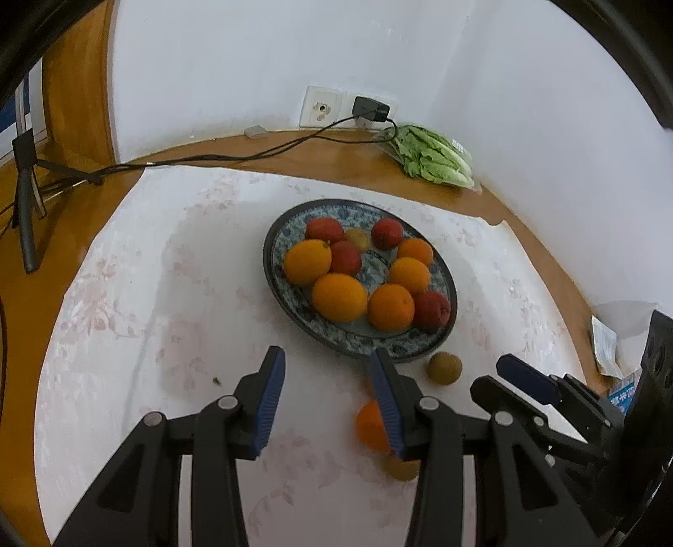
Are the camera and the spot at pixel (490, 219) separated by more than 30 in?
Nope.
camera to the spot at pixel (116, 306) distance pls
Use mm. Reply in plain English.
The spot at pixel (116, 306) has a depth from the camera of 145 mm.
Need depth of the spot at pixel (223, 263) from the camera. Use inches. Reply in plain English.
Along the camera's viewing axis, the spot at pixel (223, 263) is 7.7 in out.
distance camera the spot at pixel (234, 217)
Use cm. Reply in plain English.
In this image, the depth of the spot at pixel (234, 217) is roughly 23.1 cm.
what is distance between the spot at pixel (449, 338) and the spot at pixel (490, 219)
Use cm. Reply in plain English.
The Euclidean distance from the spot at pixel (449, 338) to the spot at pixel (490, 219) measures 34.3 cm.
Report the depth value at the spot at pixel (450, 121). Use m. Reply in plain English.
In this image, the depth of the spot at pixel (450, 121) is roughly 0.534 m.
